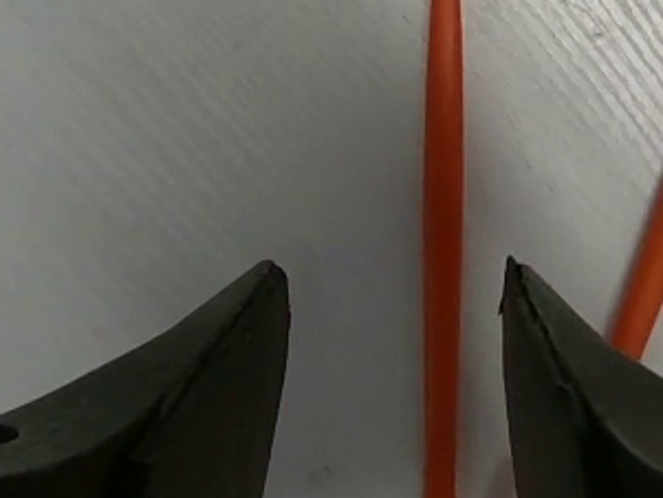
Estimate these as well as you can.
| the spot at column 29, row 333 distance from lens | 7.9 in. |
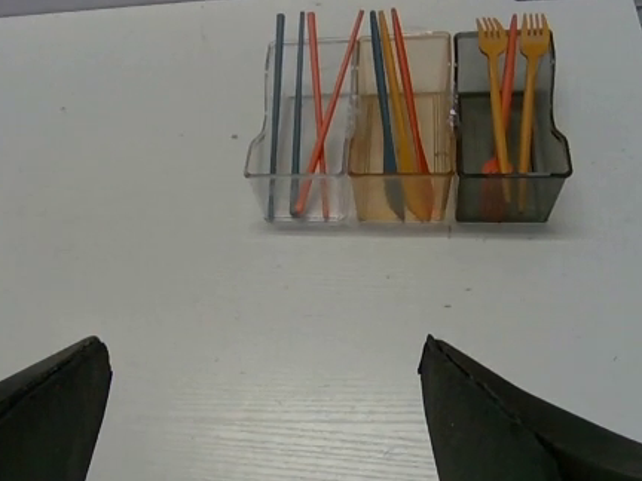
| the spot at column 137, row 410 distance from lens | 16.9 in. |
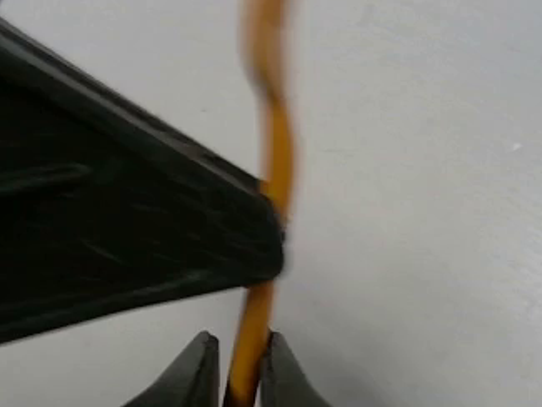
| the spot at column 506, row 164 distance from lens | 11.6 in. |
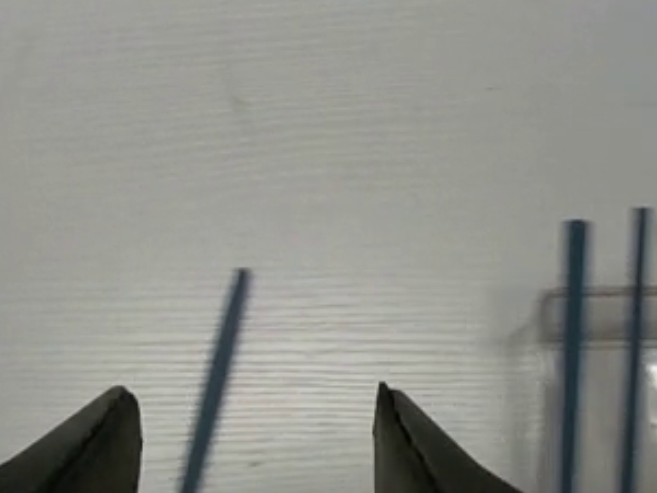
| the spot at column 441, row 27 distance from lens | 14.4 in. |
